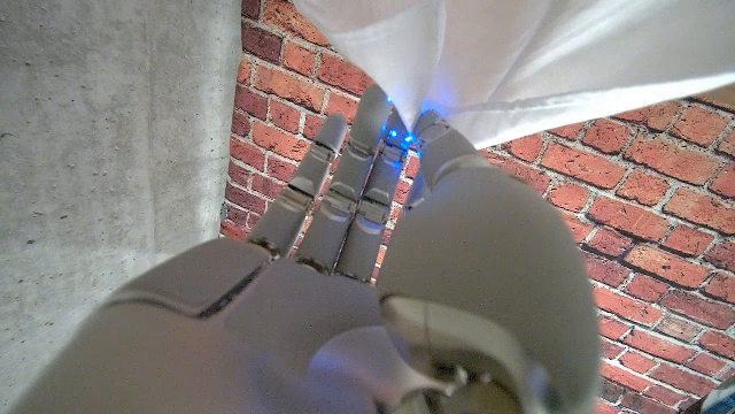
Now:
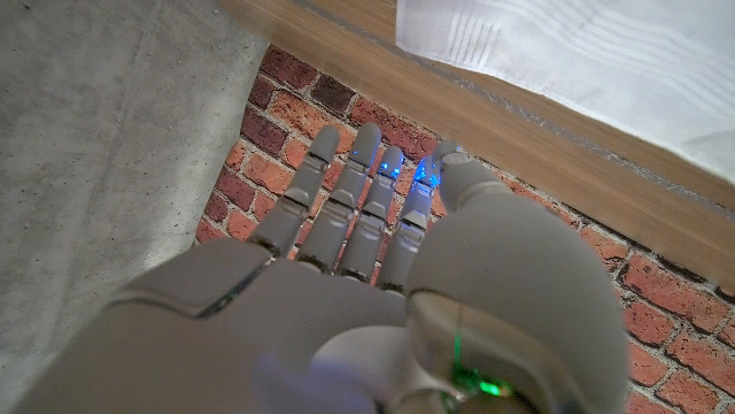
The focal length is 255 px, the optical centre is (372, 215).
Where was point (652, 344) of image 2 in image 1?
[613, 152]
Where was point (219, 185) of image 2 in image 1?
[238, 103]
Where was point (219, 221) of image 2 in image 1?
[246, 135]
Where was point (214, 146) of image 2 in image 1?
[223, 72]
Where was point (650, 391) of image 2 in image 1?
[611, 191]
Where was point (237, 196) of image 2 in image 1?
[254, 108]
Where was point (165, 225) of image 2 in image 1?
[204, 150]
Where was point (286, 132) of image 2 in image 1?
[281, 37]
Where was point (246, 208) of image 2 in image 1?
[264, 118]
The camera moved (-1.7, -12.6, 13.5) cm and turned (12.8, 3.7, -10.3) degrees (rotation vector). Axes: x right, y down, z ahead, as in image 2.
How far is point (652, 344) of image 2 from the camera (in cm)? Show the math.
Same point in image 1: (613, 152)
Lens distortion: small, but non-square pixels can throw off triangulation
Depth by eye ~ 47.7 cm
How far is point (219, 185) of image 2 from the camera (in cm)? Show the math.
Same point in image 1: (238, 103)
Lens distortion: small, but non-square pixels can throw off triangulation
Depth by eye ~ 60.4 cm
